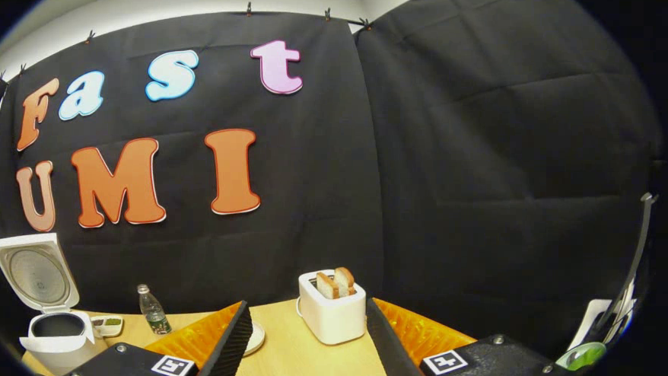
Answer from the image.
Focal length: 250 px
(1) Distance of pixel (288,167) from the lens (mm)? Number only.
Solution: 819
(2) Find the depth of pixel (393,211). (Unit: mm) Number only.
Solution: 896
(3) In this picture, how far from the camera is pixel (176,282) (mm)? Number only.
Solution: 642
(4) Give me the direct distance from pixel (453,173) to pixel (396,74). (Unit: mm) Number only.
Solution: 482
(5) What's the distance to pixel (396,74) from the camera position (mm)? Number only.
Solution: 836
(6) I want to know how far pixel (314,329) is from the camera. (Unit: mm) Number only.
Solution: 513
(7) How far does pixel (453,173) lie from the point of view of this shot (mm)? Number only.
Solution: 696
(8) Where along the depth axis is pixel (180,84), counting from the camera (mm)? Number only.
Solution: 642
